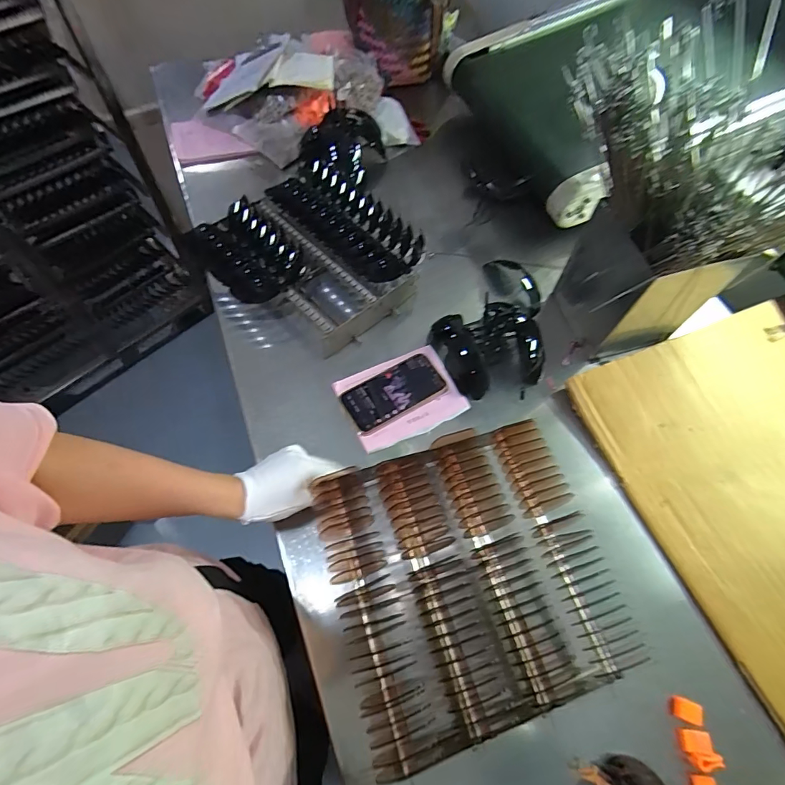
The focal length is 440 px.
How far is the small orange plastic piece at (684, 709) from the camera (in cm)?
49.7
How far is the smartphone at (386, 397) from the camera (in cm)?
66.5
